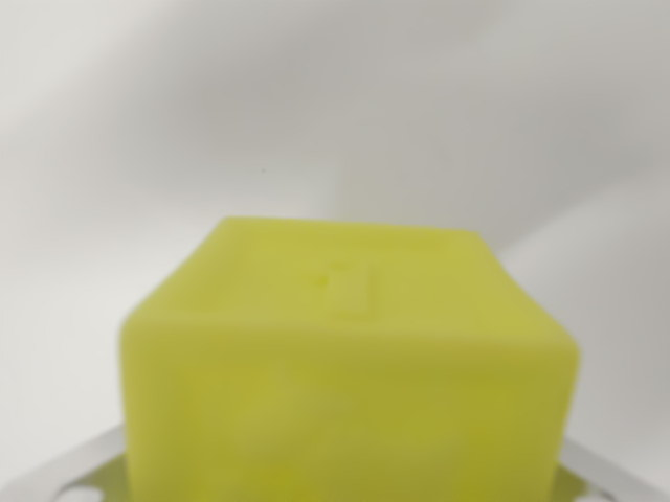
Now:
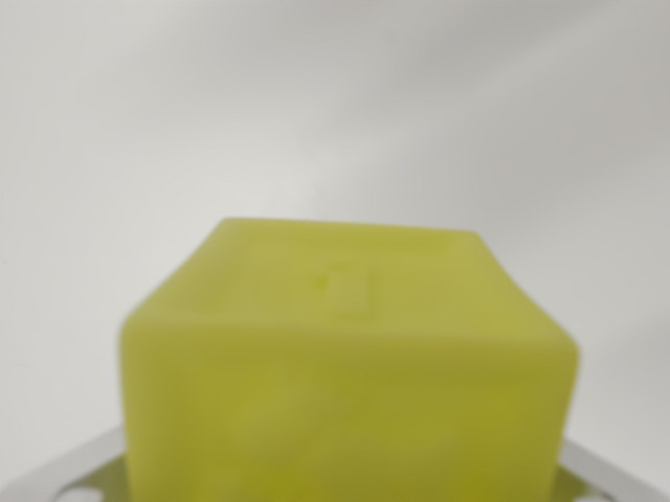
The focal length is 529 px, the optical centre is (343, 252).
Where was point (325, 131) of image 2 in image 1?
[298, 180]
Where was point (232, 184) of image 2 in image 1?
[106, 290]
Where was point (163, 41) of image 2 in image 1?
out of view
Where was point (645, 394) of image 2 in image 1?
out of view
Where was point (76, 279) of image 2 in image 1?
out of view
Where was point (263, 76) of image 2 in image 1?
[159, 63]
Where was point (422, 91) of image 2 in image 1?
[511, 94]
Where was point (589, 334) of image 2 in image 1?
out of view
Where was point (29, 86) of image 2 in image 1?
out of view
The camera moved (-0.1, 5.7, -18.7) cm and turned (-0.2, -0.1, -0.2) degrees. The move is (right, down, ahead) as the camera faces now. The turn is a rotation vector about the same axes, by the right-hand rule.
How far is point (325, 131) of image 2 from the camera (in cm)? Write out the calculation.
Same point in image 1: (298, 180)
Lens distortion: small
Corrected for the turn = (298, 180) rotated by (0.2, 0.1, 0.2) degrees = (299, 178)
Disparity in y = 178 - 131 = 47 px
Pixels from centre = 178 - 252 = -74 px
Depth = (focal length · move down - pixels from centre · move ahead) / disparity = (529 · 5.7 - (-74) · (-18.7)) / 47 = (3015.3 - 1383.8) / 47 = 1631.5 / 47 = 34.7 cm
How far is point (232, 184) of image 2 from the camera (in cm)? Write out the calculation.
Same point in image 1: (106, 290)
Lens distortion: small
Corrected for the turn = (106, 290) rotated by (0.2, 0.1, 0.2) degrees = (107, 287)
Disparity in x = 107 - 232 = -125 px
Pixels from centre = 107 - 343 = -236 px
Depth = (focal length · move right - pixels from centre · move ahead) / disparity = (529 · (-0.1) - (-236) · (-18.7)) / (-125) = (-52.9 - 4413.2) / (-125) = -4466.1 / (-125) = 35.7 cm
